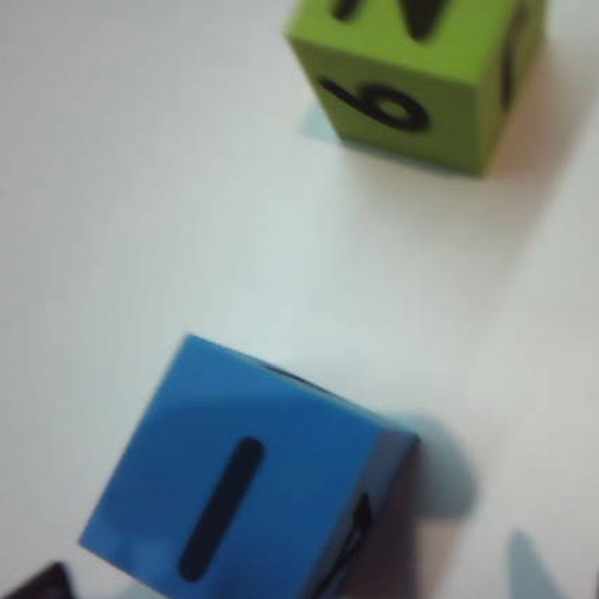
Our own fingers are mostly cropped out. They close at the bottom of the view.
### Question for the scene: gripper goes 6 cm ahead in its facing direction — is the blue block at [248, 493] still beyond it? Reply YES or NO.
NO.

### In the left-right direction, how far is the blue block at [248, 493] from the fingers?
From here, 0.8 in to the left.

